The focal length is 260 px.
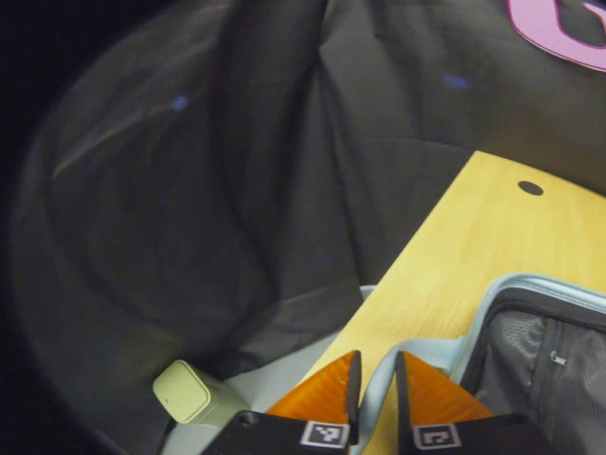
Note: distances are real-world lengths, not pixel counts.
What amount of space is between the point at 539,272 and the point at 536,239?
69mm

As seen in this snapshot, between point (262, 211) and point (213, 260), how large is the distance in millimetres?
162

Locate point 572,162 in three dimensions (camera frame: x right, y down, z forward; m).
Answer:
(0.529, -0.187, 0.287)

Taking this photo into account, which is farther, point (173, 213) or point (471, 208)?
point (173, 213)

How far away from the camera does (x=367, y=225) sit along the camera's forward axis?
28.90 inches

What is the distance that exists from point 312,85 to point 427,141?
30.5 cm

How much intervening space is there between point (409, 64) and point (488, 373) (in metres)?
0.618

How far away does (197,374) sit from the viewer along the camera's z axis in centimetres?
57.0

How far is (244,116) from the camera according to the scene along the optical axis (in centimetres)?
43.6

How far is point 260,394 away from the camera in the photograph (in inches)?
27.04

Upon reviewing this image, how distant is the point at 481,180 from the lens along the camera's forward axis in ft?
1.198

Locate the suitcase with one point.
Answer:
(576, 362)

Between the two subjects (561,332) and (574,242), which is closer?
(561,332)

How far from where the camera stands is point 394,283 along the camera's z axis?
241 mm

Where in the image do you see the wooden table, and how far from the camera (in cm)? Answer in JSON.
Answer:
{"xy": [512, 234], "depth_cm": 25.3}

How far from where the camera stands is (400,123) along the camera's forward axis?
0.521 meters

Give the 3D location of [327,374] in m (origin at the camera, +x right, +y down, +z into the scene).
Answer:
(0.007, 0.078, 0.102)

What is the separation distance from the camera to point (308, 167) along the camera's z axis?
0.582 metres

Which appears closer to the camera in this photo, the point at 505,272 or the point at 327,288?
the point at 505,272
